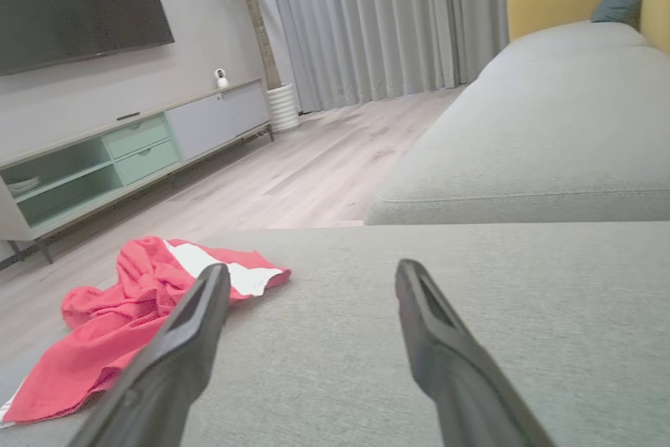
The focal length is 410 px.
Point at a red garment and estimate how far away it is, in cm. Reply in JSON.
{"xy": [115, 316], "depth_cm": 38.5}
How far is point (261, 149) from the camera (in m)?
3.182
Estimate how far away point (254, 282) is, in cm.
38.8
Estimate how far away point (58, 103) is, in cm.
227.0
